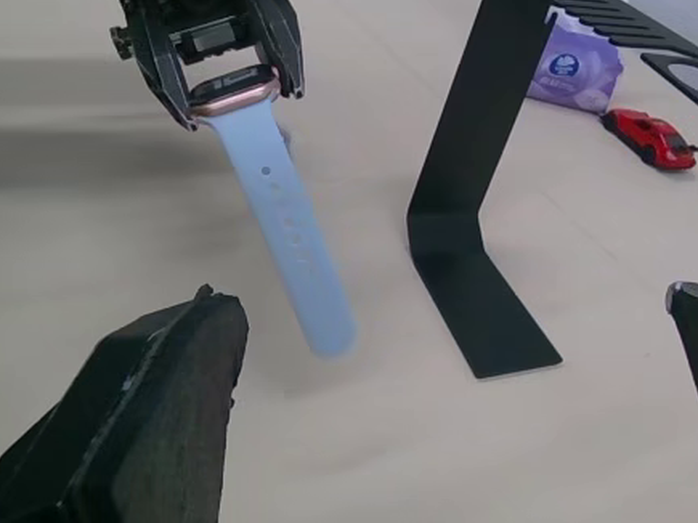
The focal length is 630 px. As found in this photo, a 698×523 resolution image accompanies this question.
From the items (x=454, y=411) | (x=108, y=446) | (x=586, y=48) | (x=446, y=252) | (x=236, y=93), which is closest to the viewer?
(x=108, y=446)

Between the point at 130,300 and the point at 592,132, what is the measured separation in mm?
458

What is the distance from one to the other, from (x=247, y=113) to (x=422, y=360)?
155 millimetres

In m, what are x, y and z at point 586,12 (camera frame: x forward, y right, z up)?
(0.254, 0.099, 0.104)

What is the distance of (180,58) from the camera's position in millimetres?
283

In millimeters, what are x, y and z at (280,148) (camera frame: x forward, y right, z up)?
(234, -26, 42)

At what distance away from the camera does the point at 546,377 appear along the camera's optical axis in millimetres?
326

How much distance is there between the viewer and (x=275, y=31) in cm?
26.7

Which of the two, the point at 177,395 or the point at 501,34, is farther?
the point at 501,34

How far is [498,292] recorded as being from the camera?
1.207ft

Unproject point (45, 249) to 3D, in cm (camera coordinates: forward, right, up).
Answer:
(32.3, -15.2, 0.6)

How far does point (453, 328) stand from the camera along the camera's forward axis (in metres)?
0.338

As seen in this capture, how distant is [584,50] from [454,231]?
0.311 metres

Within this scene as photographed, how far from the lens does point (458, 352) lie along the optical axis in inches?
12.89

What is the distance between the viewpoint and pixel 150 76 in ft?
0.841

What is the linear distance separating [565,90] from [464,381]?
395mm

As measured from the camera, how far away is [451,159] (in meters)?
0.362

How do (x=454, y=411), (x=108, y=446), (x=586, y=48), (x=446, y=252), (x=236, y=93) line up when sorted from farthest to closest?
(x=586, y=48)
(x=446, y=252)
(x=454, y=411)
(x=236, y=93)
(x=108, y=446)

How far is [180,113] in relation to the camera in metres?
0.249

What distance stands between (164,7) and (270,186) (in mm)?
103

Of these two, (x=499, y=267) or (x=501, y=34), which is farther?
(x=499, y=267)

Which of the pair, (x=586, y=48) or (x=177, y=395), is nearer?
(x=177, y=395)

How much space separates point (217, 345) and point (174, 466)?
0.023 m
